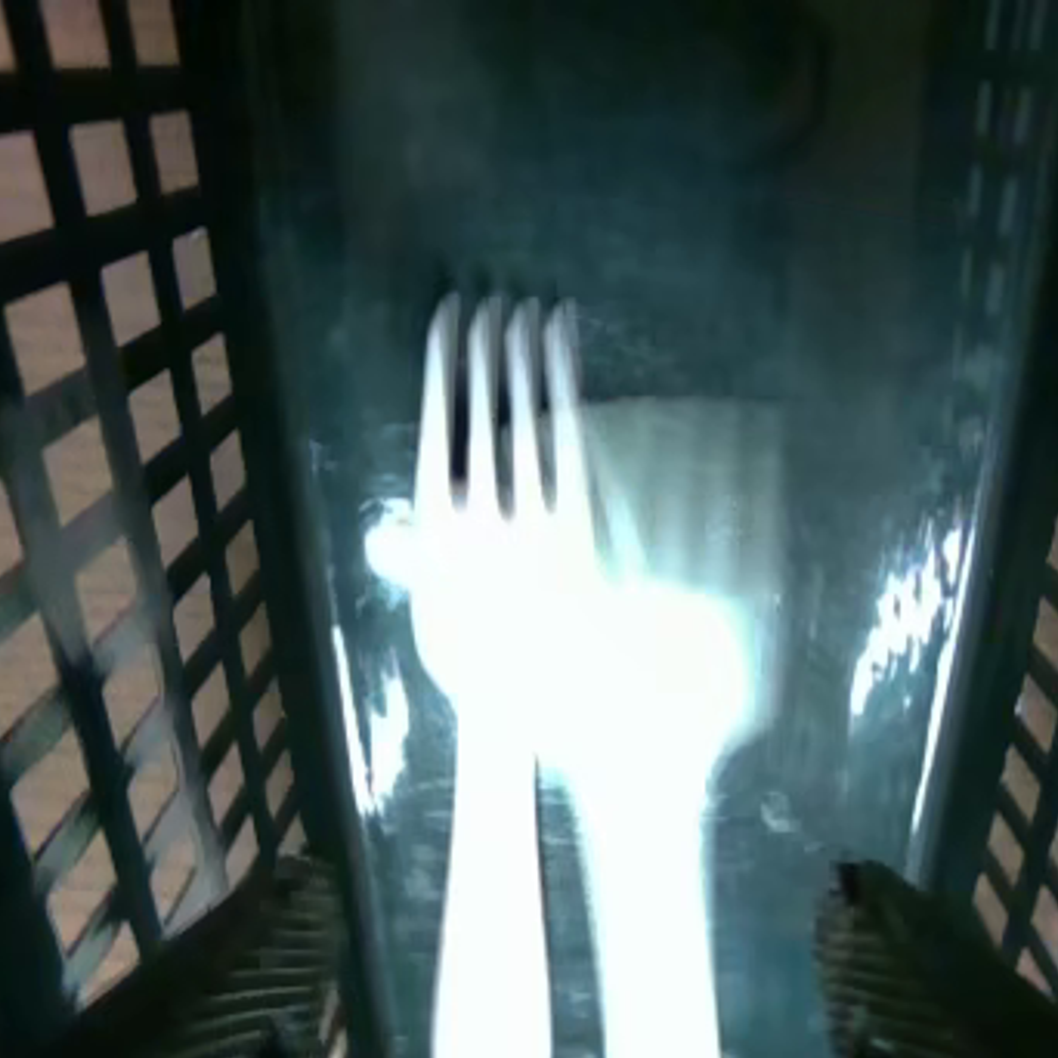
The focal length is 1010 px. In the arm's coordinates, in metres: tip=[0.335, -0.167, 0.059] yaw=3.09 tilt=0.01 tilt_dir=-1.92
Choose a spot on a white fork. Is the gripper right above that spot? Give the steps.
White fork: pixel (505, 586)
Going straight down, the gripper lands at: (558, 616)
Offset right in the image ≈ -0.007 m
Offset up in the image ≈ 0.006 m
Image right, in the arm's axes = (cos(yaw), sin(yaw)) = (cos(3.09), sin(3.09)) = (-0.999, 0.052)
Image up, in the arm's axes = (-sin(yaw), cos(yaw)) = (-0.052, -0.999)
Move = offset right × image right + offset up × image up = -0.007 × (-0.999, 0.052) + 0.006 × (-0.052, -0.999) = (0.007, -0.006) m
Target = tip + move = (0.335, -0.167) + (0.007, -0.006) = (0.342, -0.173) m
Distance to move = √(0.007² + (-0.006)²) = 0.009 m
Lined up (within 0.02 m)? 0.009 < 0.02, so yes
